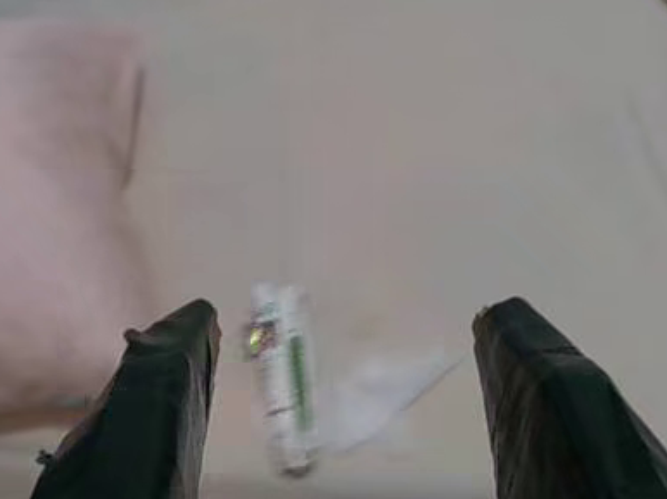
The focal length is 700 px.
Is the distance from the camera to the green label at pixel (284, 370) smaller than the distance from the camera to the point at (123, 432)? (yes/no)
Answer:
No.
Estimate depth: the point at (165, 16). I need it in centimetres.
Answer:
79.6 cm.
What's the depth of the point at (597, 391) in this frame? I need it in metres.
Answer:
0.078 m.
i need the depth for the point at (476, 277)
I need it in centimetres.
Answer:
50.9 cm.
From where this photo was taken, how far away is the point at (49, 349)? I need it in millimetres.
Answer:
396 mm.
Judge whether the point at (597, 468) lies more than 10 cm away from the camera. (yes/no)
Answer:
No.
